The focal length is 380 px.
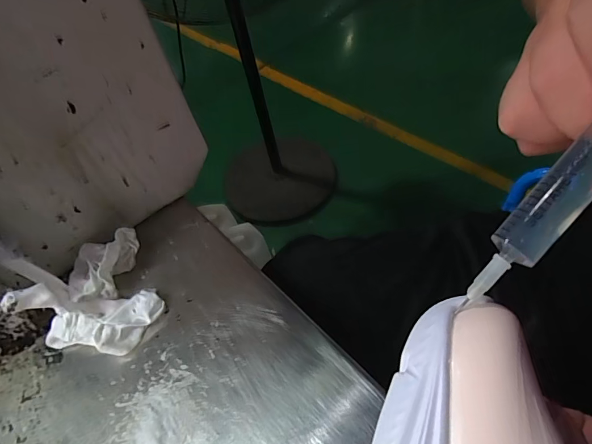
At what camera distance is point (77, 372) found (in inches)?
11.48

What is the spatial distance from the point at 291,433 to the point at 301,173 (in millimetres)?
1162

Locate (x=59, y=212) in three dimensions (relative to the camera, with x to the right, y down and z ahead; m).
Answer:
(-0.188, -0.008, 0.317)

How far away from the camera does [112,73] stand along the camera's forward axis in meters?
0.286

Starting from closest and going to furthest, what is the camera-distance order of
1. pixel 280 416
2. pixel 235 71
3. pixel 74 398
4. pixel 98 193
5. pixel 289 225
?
pixel 280 416, pixel 74 398, pixel 98 193, pixel 289 225, pixel 235 71

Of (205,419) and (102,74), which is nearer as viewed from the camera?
(205,419)

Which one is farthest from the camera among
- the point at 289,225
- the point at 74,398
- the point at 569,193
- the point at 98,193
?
the point at 289,225

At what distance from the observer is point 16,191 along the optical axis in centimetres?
28.8

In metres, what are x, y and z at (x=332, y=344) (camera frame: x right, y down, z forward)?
(0.028, 0.089, 0.272)

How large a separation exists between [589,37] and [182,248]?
1.037 ft

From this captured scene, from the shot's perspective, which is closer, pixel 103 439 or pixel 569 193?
pixel 569 193

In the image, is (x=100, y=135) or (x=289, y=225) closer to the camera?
(x=100, y=135)

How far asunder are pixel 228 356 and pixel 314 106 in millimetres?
1540

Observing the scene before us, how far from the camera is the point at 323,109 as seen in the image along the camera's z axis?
1.648 metres

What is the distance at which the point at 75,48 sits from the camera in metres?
0.263

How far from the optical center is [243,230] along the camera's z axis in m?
0.984

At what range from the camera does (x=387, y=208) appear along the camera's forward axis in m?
1.301

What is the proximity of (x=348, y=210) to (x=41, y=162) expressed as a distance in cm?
109.1

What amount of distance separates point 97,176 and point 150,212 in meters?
0.065

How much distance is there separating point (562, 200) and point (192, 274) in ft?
0.911

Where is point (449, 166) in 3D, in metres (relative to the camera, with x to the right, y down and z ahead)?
(0.564, -0.206, 1.334)

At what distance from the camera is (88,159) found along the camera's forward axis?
30.9 centimetres

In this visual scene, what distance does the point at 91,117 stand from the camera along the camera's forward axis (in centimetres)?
29.2
